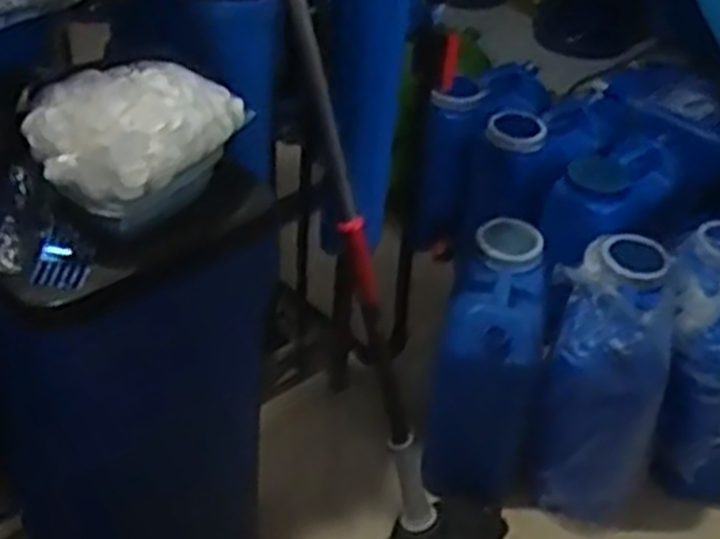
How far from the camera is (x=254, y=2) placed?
110.4 centimetres

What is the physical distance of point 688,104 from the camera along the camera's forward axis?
7.197 feet

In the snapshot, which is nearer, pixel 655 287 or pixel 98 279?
pixel 98 279

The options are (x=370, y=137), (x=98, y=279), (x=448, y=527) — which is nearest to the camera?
(x=98, y=279)

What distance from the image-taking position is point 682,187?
6.852 ft

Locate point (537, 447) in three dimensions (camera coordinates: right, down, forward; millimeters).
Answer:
(294, 295, 1619)

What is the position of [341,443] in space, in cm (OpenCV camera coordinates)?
(-3.5, 31.8, 178.9)

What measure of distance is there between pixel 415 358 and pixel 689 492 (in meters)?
0.53

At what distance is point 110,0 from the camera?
3.476 feet

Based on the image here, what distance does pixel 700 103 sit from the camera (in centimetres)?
218.9

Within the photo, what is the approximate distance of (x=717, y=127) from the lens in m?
2.14

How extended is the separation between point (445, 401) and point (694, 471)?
461 mm

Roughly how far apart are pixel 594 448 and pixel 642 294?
0.27 meters

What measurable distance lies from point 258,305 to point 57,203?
43.5 cm

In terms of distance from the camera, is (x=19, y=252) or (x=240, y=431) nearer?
(x=19, y=252)

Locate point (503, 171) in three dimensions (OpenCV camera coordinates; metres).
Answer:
(0.291, -0.198, 2.003)

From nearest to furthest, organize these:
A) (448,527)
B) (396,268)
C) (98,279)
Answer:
(98,279) → (448,527) → (396,268)

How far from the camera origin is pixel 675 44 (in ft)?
7.94

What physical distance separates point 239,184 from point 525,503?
81.4 cm

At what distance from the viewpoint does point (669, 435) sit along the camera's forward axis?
1.66 meters

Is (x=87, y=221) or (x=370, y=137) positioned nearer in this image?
(x=87, y=221)

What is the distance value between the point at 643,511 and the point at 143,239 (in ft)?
3.48

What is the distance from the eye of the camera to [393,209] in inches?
69.10
